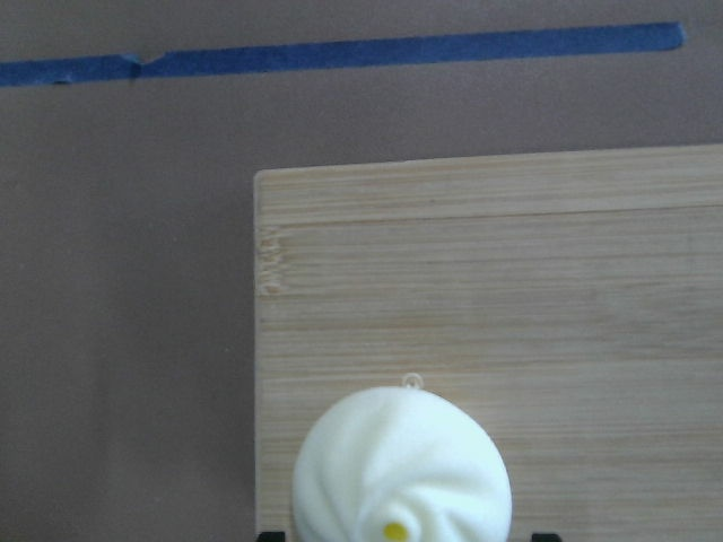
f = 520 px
which one closer to camera, the surface at column 398, row 465 or the surface at column 275, row 393? Use a full sentence.
=> Comparing the surface at column 398, row 465 with the surface at column 275, row 393, the nearer to the camera is the surface at column 398, row 465.
the depth at the surface at column 207, row 429 in centimetres? Round it. Use a full sentence.
=> The surface at column 207, row 429 has a depth from the camera of 18 centimeters.
Depth of the surface at column 469, row 173 from the viewer in centimetres? Round it. Use a full sentence.
=> The surface at column 469, row 173 sits 17 centimeters from the camera.
Camera distance of the surface at column 615, row 219 in centimetres? Round it. Use a full sentence.
=> As far as I can tell, the surface at column 615, row 219 is 16 centimeters from the camera.
Depth comparison between the surface at column 545, row 77 and the surface at column 538, row 448: which is farther? Use a full sentence.
=> In this photo, of the surface at column 545, row 77 and the surface at column 538, row 448, the more distant one is the surface at column 545, row 77.
Please compute the straight-line distance between the surface at column 538, row 448 and the surface at column 275, row 393. Give it in centimetres. Round it. Use a full sentence.
=> Measured point to point, the surface at column 538, row 448 and the surface at column 275, row 393 are 8 centimeters apart.
